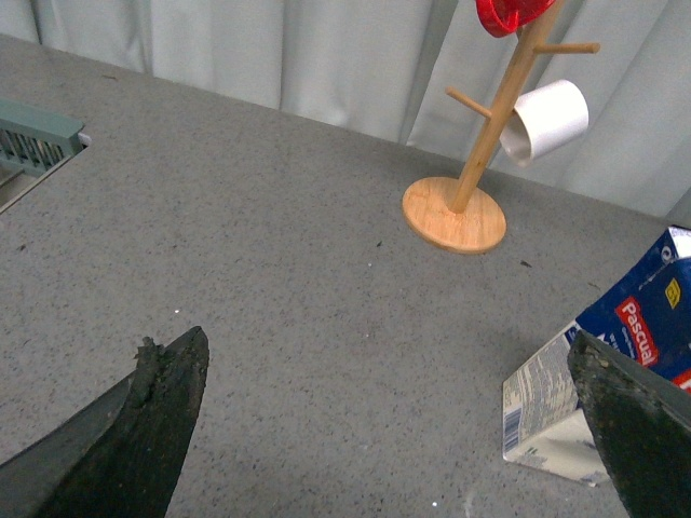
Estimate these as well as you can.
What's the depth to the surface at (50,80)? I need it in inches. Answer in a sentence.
From the lens, the surface at (50,80) is about 23in away.

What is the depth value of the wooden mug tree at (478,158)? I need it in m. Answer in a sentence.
The wooden mug tree at (478,158) sits 0.46m from the camera.

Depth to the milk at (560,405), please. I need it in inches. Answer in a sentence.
The milk at (560,405) appears at a camera distance of 12in.

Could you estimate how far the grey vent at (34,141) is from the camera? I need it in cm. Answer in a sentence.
The grey vent at (34,141) has a depth from the camera of 53cm.

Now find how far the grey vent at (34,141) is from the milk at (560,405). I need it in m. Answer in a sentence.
distance from the milk at (560,405) to the grey vent at (34,141) is roughly 0.63m

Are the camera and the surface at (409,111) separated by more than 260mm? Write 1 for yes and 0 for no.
1

